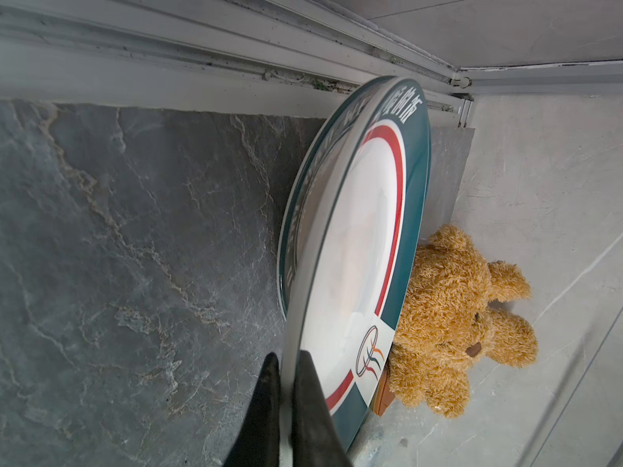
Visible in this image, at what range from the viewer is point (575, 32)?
260 millimetres

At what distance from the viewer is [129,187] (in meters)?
0.10

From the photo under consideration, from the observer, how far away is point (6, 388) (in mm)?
86

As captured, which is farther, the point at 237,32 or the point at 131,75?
the point at 237,32

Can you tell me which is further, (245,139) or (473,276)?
(473,276)

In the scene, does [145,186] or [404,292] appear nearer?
[145,186]

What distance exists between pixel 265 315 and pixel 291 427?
0.363ft

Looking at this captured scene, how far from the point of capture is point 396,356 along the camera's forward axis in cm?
36.0

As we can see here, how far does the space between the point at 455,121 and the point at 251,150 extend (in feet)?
1.28

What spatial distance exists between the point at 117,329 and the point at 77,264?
34mm

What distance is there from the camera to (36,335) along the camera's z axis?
0.09 metres

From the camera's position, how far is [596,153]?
38.7 centimetres

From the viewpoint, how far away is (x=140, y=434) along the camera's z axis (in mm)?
132

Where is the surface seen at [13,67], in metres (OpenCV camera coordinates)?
(-0.092, -0.048, 0.071)

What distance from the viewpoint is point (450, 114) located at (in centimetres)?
38.9

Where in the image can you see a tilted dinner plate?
(352, 242)

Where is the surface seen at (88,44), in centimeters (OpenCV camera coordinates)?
(-7.8, -6.2, 8.3)

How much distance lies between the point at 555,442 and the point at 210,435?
617 mm
